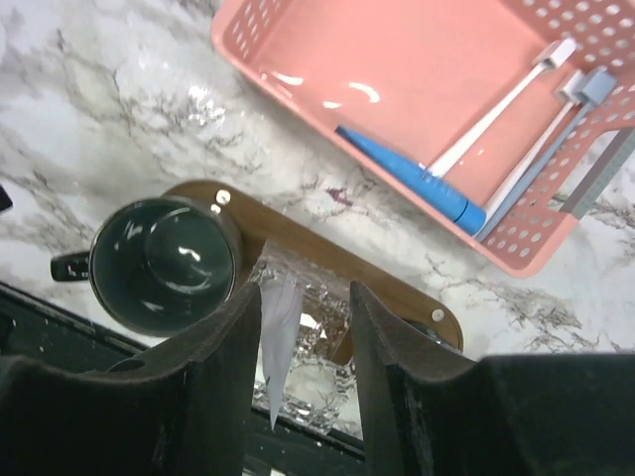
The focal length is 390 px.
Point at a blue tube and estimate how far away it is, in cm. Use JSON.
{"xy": [463, 212], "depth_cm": 32.9}
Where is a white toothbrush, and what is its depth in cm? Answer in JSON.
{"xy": [557, 54], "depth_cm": 32.2}
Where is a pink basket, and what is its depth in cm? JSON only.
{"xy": [409, 71], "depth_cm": 34.5}
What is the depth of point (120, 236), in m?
0.256
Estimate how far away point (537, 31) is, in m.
0.345
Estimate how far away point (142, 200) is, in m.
0.236
